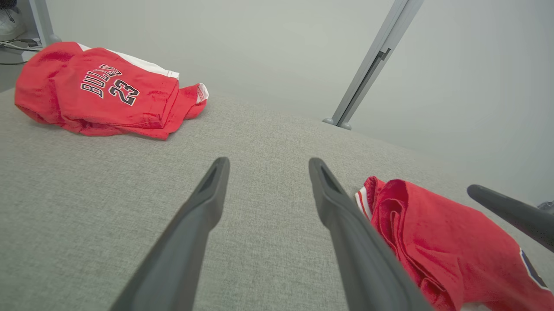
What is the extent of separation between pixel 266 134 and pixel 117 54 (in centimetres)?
25.7

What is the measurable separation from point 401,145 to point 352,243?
2.814ft

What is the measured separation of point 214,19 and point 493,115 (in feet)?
3.088

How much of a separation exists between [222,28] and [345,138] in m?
0.477

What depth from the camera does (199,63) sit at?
67.3 cm

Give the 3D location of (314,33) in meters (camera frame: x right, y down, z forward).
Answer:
(0.104, -0.329, 0.588)

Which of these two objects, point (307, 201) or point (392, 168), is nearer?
point (307, 201)

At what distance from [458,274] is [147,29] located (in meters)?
0.853

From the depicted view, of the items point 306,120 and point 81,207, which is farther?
point 306,120

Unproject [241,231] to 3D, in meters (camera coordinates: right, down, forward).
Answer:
(-0.034, 0.078, 0.204)

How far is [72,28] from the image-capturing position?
2.090 feet

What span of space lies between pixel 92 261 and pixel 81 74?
0.769 ft

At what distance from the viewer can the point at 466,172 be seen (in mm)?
476

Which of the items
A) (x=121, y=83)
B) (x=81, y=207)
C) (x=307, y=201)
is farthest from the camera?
(x=121, y=83)

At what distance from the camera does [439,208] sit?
0.213 m

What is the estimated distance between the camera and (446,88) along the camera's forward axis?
645 millimetres

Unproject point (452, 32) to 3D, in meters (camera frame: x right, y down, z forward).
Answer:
(0.476, -0.322, 0.550)

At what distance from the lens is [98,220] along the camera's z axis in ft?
0.580

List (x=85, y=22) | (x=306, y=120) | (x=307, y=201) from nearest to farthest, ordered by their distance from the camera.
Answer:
(x=307, y=201) < (x=306, y=120) < (x=85, y=22)

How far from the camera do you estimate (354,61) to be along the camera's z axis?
2.040 ft

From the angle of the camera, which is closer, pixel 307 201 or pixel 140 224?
pixel 140 224

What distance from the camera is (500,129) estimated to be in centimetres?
70.4

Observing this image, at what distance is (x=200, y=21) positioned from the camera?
0.595 meters
